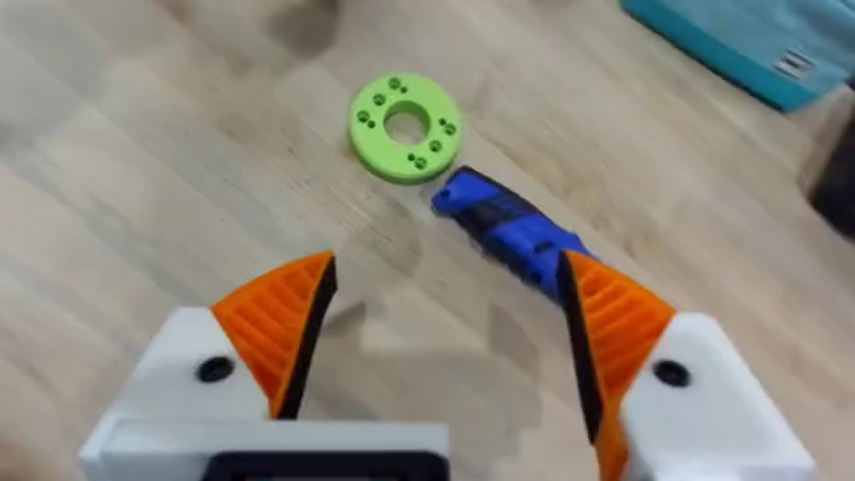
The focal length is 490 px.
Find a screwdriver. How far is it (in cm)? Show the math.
Location: (515, 239)
Edge pixels: (492, 256), (528, 203)
Apparent size = sqrt((528 - 492)**2 + (256 - 203)**2) = 64 px
True size ~ 5.0 cm
Distance = focal length * true size / apparent size = 490 * 5.0 / 64 = 38.3 cm
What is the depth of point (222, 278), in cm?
35.6
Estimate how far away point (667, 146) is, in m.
0.452
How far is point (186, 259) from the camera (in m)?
0.354
